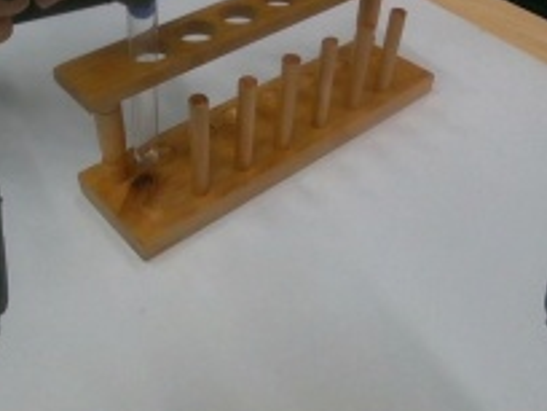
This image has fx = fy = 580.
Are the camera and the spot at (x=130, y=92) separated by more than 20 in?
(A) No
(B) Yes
A
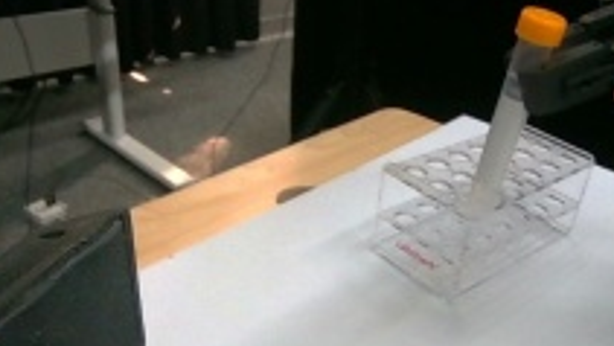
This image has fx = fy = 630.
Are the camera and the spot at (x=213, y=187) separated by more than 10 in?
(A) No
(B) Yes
B
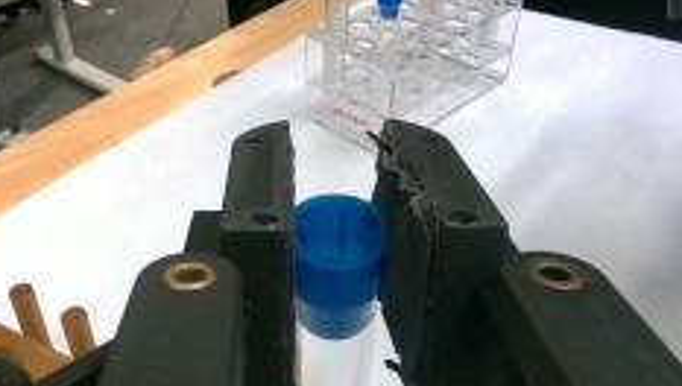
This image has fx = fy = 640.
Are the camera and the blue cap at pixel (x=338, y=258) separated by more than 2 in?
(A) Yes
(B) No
A
